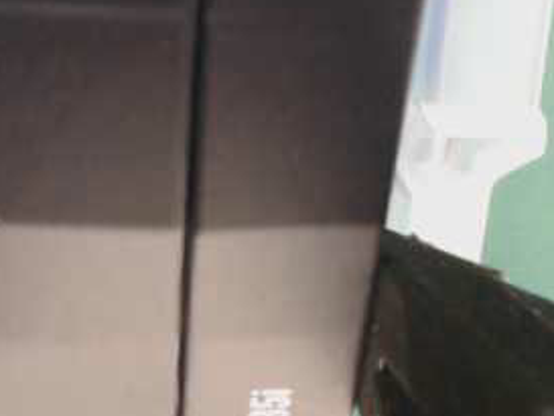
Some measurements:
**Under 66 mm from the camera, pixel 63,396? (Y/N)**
N

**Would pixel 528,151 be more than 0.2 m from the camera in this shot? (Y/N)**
Y

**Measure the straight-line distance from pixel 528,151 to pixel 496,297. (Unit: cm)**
Close to 17.5 cm.

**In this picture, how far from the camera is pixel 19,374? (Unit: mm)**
Roughly 148 mm.

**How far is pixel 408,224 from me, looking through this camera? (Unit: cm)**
30.5 cm from the camera.

